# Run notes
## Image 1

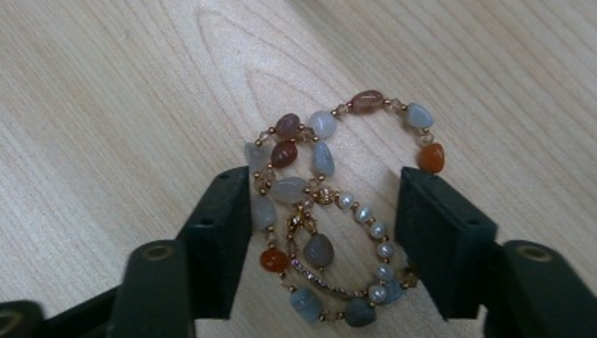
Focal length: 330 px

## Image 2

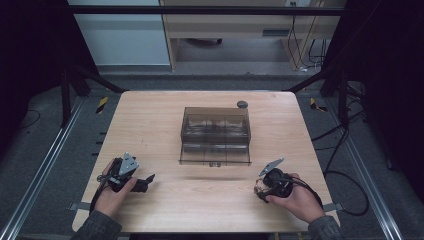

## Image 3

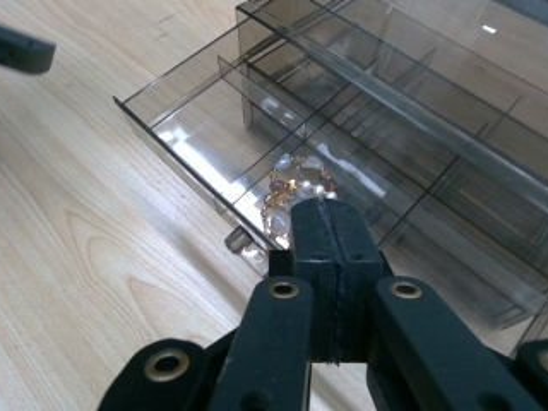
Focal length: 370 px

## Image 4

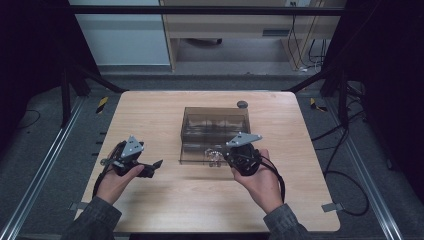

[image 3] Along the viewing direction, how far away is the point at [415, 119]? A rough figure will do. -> 176 mm
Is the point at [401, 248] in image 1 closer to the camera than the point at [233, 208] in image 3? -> Yes
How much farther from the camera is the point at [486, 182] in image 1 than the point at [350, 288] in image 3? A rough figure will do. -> 31 mm
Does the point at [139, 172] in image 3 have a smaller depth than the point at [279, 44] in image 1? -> No
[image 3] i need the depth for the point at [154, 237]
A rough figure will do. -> 258 mm
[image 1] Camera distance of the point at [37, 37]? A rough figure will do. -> 114 mm
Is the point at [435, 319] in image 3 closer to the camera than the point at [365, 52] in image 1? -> Yes
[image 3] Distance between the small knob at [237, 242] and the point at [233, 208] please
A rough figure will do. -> 16 mm
